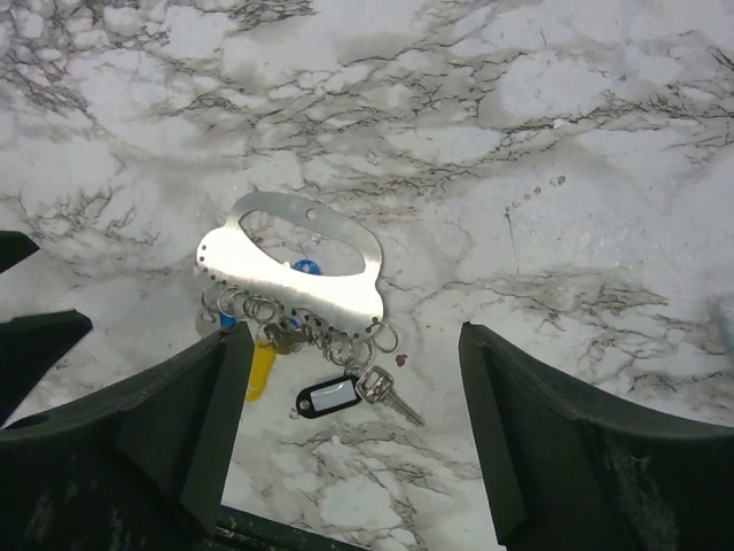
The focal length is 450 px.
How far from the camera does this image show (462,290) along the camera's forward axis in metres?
0.30

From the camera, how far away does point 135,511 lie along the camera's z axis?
0.257 ft

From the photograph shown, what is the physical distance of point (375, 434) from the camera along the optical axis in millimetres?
317

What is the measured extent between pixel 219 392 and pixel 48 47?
1.364ft

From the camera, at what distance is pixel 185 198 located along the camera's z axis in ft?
1.15

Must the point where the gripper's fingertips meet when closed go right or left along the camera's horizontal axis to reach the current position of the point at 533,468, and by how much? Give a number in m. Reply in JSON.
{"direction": "right", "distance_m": 0.037}

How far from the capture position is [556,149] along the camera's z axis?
288 mm

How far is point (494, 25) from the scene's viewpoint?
0.29 meters

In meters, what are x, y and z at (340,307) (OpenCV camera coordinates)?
(-0.022, 0.020, 0.321)

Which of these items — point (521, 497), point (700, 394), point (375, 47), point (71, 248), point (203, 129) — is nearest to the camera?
point (521, 497)

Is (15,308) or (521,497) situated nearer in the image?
(521,497)

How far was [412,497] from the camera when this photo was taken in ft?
1.02

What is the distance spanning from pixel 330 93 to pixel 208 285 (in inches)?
6.69

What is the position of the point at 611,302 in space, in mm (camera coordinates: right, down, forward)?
(152, 15, 281)

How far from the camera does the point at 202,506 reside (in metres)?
0.11

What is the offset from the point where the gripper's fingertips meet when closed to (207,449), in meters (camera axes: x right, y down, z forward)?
(-0.035, 0.023, -0.038)

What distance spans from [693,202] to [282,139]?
10.77 inches

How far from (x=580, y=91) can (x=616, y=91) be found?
2.1 cm

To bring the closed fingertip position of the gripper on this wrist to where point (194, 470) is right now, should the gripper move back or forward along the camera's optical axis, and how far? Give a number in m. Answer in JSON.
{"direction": "back", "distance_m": 0.046}

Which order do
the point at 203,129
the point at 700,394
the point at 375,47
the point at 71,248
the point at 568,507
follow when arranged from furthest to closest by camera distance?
the point at 71,248 > the point at 203,129 > the point at 375,47 > the point at 700,394 > the point at 568,507

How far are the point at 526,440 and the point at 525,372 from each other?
0.01 meters

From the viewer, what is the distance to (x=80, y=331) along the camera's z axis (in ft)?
0.74

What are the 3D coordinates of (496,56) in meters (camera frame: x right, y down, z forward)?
(0.083, -0.147, 0.295)

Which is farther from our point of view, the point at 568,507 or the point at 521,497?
the point at 521,497

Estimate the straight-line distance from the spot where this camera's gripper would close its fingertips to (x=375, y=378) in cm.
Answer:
17.5

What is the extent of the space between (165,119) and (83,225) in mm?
114

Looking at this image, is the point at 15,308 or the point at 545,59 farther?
the point at 15,308
